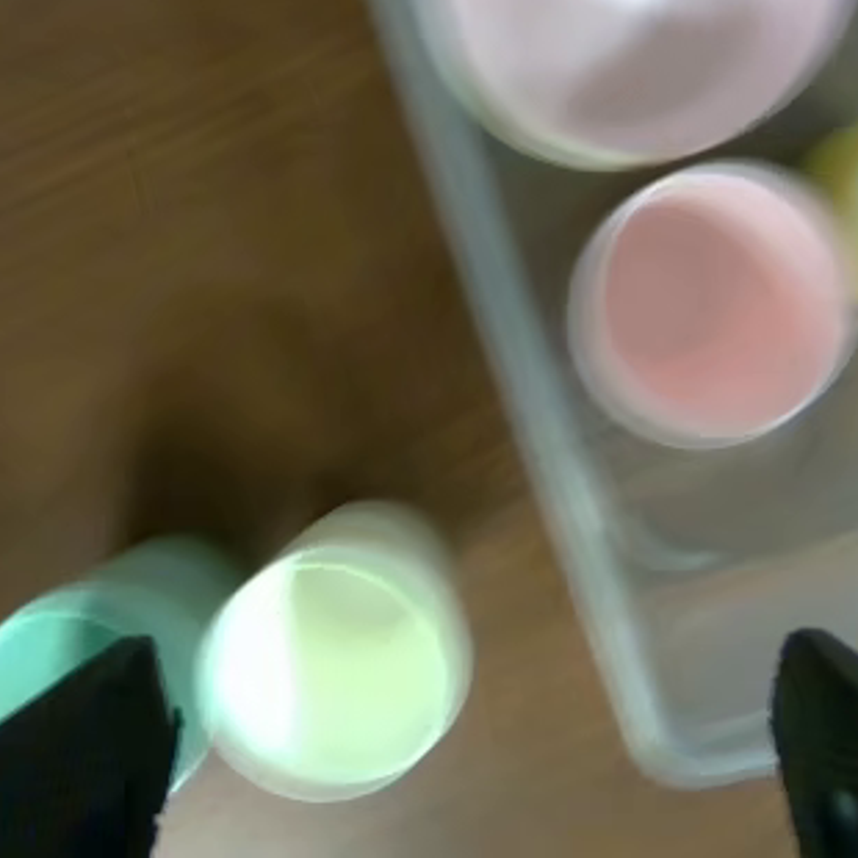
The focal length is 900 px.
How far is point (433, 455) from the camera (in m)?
0.354
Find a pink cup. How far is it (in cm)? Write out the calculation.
Location: (715, 316)
Opposite edges: (579, 373), (836, 244)
Apparent size = √((836 − 579)² + (373 − 244)²) = 288 px
Actual size ≈ 8.0 cm
Distance = focal length × actual size ÷ apparent size = 900 × 8.0 ÷ 288 = 25.0 cm
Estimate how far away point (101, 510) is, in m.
0.362
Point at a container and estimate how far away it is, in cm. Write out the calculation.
Location: (341, 646)
Opposite edges: (262, 569), (425, 754)
Apparent size = √((425 − 262)² + (754 − 569)²) = 247 px
Actual size ≈ 7.7 cm
Distance = focal length × actual size ÷ apparent size = 900 × 7.7 ÷ 247 = 28.1 cm
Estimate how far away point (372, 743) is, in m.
0.285
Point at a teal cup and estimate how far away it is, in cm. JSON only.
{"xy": [156, 593], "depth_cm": 29.3}
